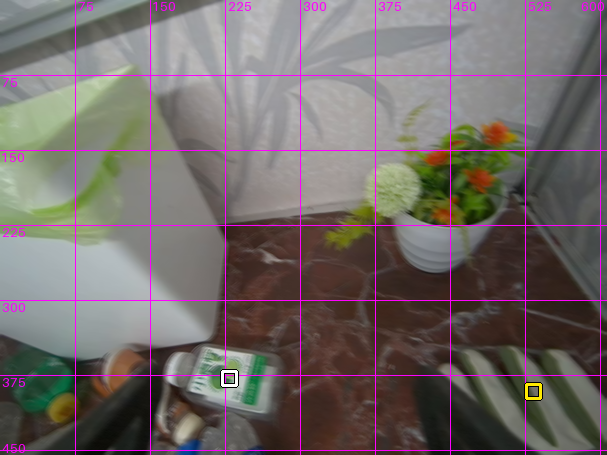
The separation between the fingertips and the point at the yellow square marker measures 33.0 cm.
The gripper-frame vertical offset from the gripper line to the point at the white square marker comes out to 21.6 cm down.
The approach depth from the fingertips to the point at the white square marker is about 15.0 cm.
